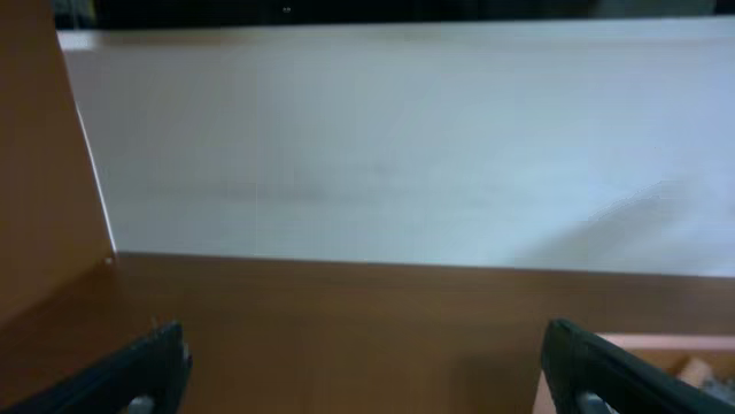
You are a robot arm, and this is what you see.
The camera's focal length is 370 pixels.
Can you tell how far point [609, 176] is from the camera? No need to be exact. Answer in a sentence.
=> The depth is 57 cm.
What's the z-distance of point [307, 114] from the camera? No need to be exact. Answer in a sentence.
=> I'd estimate 59 cm.
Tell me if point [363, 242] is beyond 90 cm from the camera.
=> nope
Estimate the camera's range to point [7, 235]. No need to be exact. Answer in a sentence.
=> Point [7, 235] sits about 52 cm away.
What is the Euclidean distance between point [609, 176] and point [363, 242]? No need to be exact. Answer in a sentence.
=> The distance is about 41 cm.
